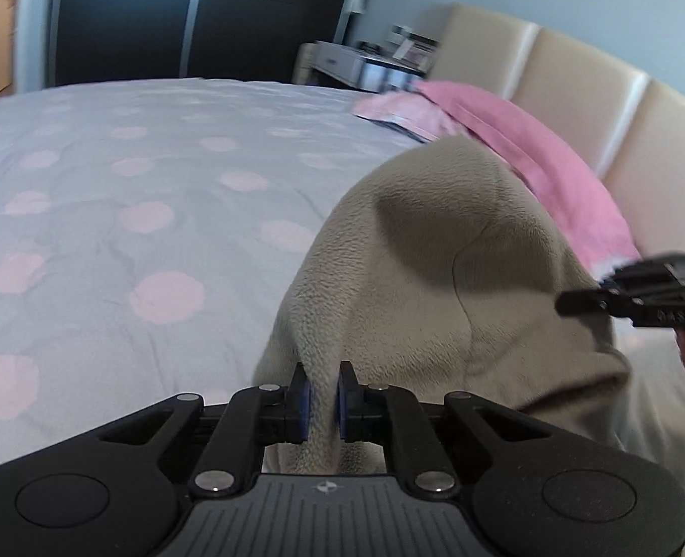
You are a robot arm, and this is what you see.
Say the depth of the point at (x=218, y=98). Its depth is about 84.5 centimeters.
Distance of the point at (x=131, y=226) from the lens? 38.4 centimeters from the camera.
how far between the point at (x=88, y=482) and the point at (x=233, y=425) Just about 3.6 centimeters.
